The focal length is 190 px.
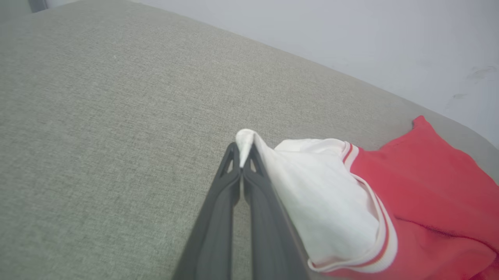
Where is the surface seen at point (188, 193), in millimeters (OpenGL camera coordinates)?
(-48, -48, -152)

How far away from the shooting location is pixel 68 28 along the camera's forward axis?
0.248m

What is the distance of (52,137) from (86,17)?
0.244m

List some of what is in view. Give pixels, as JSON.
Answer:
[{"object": "white sleeve", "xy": [319, 194]}]

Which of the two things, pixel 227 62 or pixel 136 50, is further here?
pixel 227 62

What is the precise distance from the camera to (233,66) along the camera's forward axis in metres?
0.284

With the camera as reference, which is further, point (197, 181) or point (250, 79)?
point (250, 79)

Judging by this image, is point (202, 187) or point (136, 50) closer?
point (202, 187)

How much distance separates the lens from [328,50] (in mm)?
601

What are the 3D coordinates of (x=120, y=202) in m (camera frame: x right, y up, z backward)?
(-0.093, -0.050, -0.136)

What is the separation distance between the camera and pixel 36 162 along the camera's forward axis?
0.440 ft

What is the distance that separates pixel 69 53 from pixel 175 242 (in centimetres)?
24.6

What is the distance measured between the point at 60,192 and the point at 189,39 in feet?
0.898

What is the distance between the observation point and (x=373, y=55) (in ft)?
1.947

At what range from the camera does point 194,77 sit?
239 millimetres

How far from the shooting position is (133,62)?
8.97 inches

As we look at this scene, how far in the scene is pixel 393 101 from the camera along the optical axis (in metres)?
0.394

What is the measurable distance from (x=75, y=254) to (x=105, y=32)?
28.3 cm
